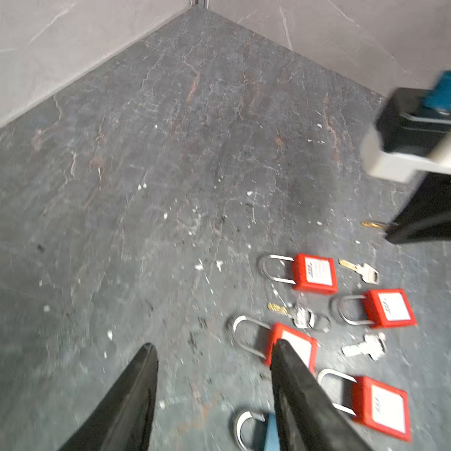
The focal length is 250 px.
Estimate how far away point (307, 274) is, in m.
0.295
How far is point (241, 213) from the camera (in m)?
0.344
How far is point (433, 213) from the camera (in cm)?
19.8
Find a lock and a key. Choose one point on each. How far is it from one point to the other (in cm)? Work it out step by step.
Lock: at (314, 270), depth ≈ 29.9 cm
Key: at (372, 346), depth ≈ 28.4 cm
Offset in the image plane ≈ 9.8 cm
Depth offset = 29.9 - 28.4 = 1.5 cm
Distance = sqrt(offset in the image plane^2 + depth offset^2) = sqrt(9.8^2 + 1.5^2) = 9.9 cm
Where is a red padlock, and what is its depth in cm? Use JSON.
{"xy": [379, 404], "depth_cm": 24.0}
